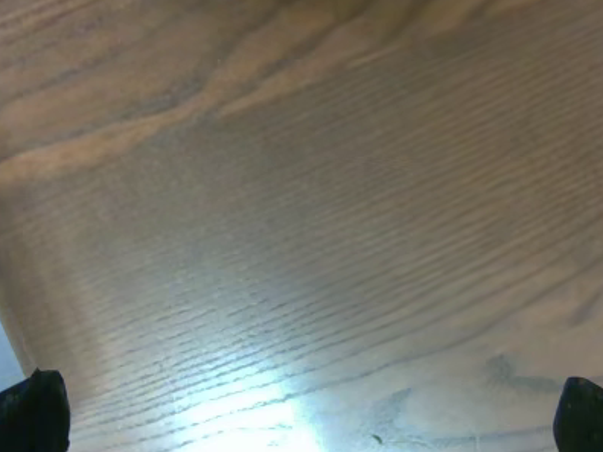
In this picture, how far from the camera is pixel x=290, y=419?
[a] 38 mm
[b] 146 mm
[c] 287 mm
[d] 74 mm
[c]
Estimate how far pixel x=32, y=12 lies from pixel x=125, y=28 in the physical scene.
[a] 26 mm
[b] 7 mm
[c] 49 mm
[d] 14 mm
[c]
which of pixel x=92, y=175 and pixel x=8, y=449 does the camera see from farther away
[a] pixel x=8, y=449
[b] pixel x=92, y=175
[b]
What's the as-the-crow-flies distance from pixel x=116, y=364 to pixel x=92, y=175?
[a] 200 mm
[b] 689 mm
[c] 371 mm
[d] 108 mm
[d]
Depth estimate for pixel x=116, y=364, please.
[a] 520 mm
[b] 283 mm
[b]
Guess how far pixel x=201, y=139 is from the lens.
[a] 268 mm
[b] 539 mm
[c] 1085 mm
[a]
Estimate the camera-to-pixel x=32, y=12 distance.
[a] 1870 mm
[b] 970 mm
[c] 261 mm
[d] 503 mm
[c]
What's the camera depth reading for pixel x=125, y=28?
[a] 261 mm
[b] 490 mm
[a]
